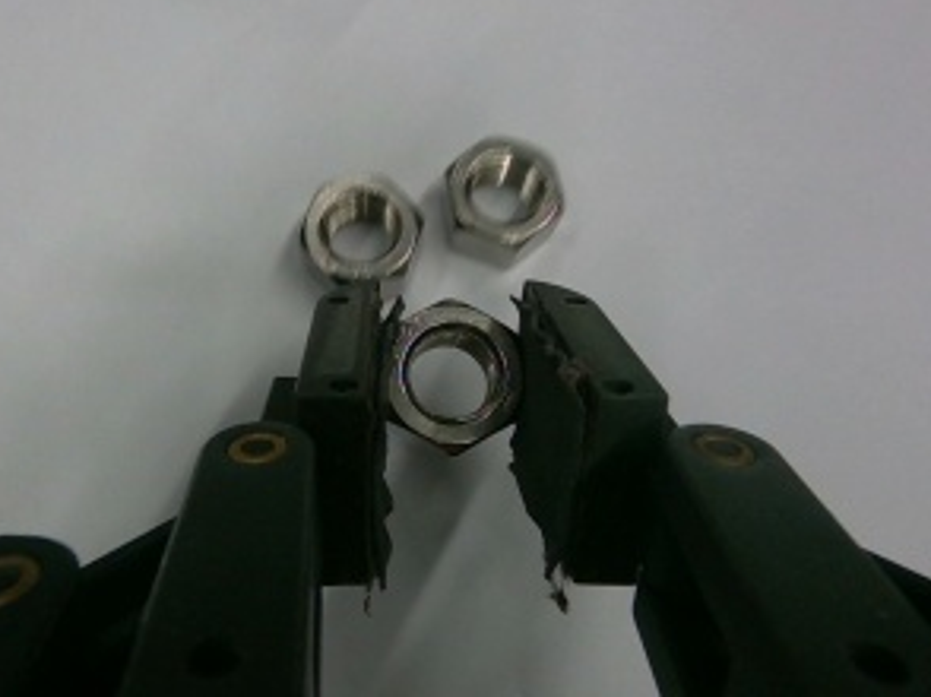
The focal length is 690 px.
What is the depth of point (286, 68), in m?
0.149
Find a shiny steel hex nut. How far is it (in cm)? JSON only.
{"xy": [359, 198], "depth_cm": 12.9}
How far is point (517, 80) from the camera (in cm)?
14.8
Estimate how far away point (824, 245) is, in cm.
13.8
